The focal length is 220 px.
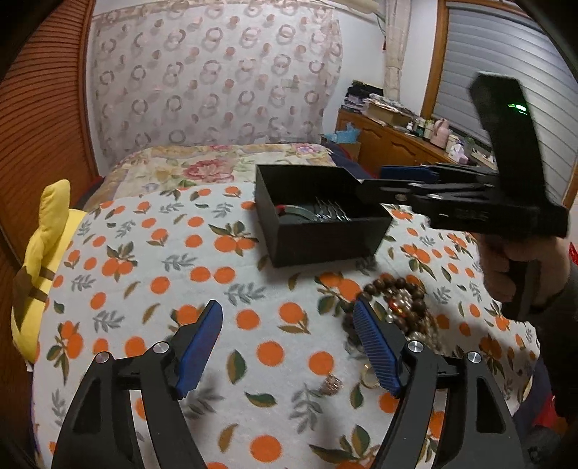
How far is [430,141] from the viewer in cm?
141.6

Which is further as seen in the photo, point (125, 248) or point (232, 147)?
point (232, 147)

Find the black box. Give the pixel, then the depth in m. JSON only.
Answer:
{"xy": [327, 236], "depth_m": 0.208}

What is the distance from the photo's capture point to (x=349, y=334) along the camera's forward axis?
17.7cm

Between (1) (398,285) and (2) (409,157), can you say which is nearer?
(1) (398,285)

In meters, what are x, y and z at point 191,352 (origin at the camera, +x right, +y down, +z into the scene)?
(-0.038, 0.042, 0.074)

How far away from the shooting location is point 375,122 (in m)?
1.589

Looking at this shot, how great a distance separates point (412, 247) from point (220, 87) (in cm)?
198.6

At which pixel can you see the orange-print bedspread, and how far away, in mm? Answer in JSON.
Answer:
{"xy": [162, 274], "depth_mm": 196}

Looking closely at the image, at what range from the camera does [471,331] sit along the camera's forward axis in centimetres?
18.1

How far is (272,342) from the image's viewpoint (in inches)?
6.48

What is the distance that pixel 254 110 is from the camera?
1.753 m

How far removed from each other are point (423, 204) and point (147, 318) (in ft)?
0.754

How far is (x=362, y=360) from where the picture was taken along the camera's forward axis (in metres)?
0.159

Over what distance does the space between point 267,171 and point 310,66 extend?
2036 millimetres

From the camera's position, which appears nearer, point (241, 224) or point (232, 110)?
point (241, 224)

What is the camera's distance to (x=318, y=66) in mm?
1566

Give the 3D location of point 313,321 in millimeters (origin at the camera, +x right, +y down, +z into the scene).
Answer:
(21, 66, 183)

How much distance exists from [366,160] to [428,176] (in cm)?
186.3

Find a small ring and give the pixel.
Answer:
(332, 383)
